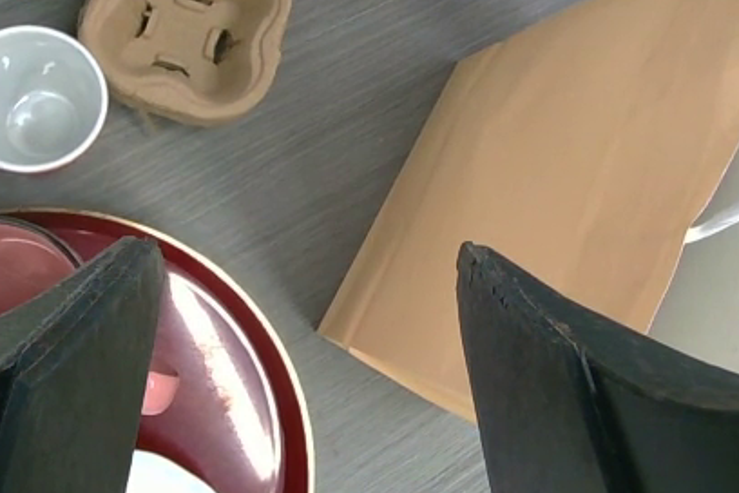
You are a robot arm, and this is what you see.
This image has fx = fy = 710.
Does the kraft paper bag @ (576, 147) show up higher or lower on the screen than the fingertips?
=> In the camera image, the kraft paper bag @ (576, 147) appears higher than the fingertips.
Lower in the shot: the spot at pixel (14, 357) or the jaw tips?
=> The spot at pixel (14, 357) is lower in the shot.
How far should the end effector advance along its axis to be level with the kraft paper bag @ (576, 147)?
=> Along where the gripper points, the separation between its tips and the kraft paper bag @ (576, 147) is 108 mm.
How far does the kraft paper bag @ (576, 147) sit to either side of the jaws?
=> Taken left-right from the claw, the kraft paper bag @ (576, 147) is located 108 mm to the right.
